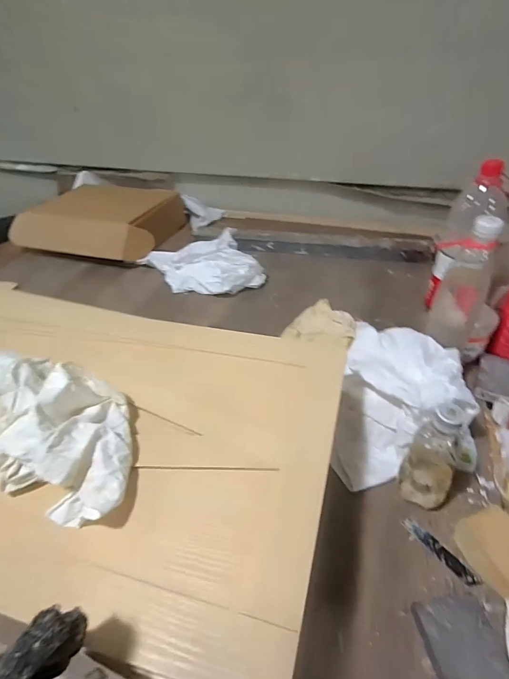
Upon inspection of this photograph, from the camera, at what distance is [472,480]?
51.4cm

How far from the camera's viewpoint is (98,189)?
138.3 cm

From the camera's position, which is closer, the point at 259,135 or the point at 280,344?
the point at 280,344

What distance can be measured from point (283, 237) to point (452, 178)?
0.50 meters

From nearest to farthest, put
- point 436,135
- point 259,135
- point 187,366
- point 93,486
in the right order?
1. point 93,486
2. point 187,366
3. point 436,135
4. point 259,135

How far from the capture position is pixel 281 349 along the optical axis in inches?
25.96

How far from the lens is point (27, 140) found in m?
1.77

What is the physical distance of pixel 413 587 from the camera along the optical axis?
42.3 centimetres

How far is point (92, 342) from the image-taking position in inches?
24.45

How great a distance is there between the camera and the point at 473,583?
42.0 centimetres

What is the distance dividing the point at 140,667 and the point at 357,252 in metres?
0.92

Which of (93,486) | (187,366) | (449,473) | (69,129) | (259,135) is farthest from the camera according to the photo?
(69,129)

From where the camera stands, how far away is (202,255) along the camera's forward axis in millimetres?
930

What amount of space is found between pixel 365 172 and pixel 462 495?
1.00 metres

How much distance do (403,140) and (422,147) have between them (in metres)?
0.06

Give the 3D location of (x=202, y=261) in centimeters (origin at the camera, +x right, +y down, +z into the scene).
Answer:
(-12.7, -18.9, 91.7)

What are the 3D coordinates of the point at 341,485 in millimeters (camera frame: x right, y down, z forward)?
(119, 199, 505)

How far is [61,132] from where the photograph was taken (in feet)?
6.00

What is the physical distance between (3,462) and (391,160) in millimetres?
1197

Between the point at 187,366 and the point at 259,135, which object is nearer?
the point at 187,366

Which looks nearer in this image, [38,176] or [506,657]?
[506,657]

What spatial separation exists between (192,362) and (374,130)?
931 millimetres

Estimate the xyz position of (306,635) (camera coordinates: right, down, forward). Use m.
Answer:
(0.055, 0.315, 0.390)
